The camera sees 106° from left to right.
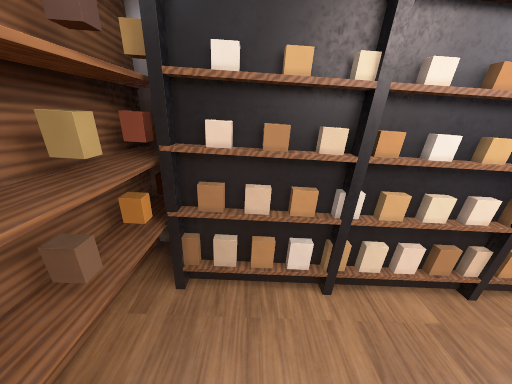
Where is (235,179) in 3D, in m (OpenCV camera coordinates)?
(-0.146, -0.089, 1.380)

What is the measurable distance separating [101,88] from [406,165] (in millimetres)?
2102

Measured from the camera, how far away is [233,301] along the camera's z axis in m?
1.565

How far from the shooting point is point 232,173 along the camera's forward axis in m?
1.363

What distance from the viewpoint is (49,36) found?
0.926m

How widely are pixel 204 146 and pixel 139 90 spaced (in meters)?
0.948

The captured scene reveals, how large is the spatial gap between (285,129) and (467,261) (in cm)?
189.8

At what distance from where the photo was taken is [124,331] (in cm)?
130.9

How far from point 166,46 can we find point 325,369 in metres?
2.096

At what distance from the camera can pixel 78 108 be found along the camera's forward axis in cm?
109.8

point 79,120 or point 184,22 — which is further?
point 184,22

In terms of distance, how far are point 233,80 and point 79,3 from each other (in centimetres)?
66.6

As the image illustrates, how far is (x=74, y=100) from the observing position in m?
1.071

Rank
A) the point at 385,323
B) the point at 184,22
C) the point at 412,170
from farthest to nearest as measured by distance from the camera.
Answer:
the point at 385,323
the point at 412,170
the point at 184,22

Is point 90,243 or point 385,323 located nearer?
point 90,243

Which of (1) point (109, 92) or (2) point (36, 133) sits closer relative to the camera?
(2) point (36, 133)

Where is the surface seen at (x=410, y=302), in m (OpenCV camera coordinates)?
(1.318, 0.943, 1.657)

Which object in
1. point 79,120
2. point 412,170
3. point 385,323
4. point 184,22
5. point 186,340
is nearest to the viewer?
point 79,120

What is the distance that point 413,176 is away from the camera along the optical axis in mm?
1381

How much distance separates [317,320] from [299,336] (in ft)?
0.657

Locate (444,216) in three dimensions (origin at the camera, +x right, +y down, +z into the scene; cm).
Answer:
(138.3, 18.0, 142.5)

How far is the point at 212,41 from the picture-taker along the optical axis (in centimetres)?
101.9

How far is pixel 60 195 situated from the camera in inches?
29.11
